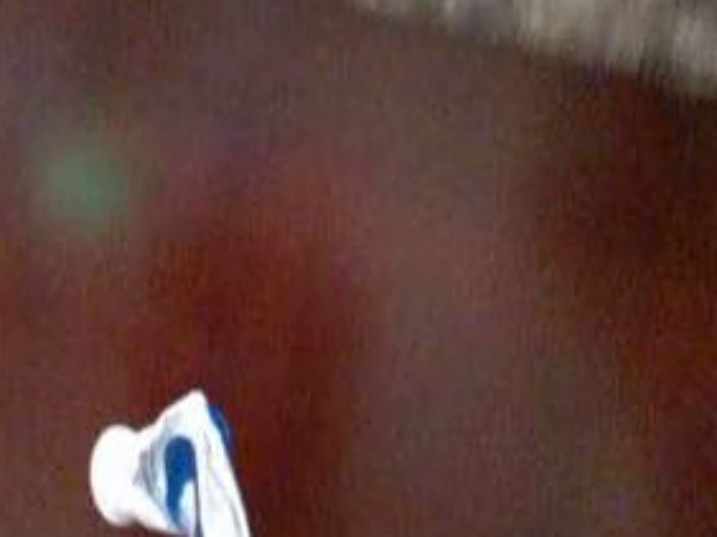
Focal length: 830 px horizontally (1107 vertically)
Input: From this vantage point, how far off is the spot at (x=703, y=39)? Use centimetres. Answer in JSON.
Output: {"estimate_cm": 43.9}
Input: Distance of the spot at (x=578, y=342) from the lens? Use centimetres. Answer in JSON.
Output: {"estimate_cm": 54.1}
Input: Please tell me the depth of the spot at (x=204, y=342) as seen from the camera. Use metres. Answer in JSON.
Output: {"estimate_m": 0.540}
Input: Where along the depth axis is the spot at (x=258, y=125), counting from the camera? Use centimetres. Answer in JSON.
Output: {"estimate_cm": 48.5}
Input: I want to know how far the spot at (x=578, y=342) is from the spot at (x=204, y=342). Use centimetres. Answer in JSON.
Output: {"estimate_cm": 23.5}
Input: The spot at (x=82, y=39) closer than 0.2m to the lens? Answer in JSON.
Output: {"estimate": false}
